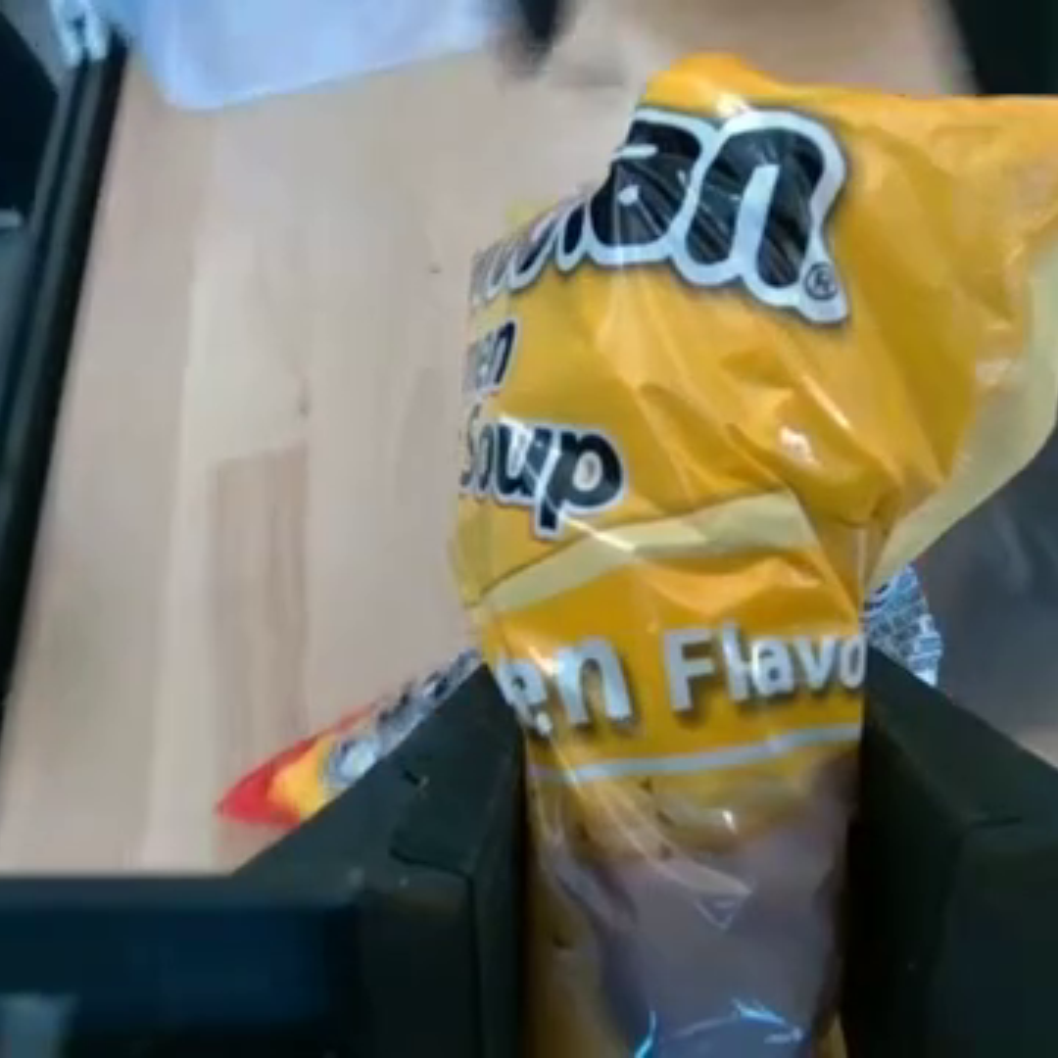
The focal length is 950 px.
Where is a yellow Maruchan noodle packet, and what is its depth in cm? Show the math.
Pixel: (745, 383)
Opposite edges: (535, 979), (880, 95)
Apparent size = √((880 - 535)² + (979 - 95)²) = 949 px
Physical size ≈ 8.4 cm
Distance = focal length · physical size / apparent size = 950 · 8.4 / 949 = 8.4 cm
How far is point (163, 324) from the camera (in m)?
0.365
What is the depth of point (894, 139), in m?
0.083
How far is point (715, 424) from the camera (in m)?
0.078
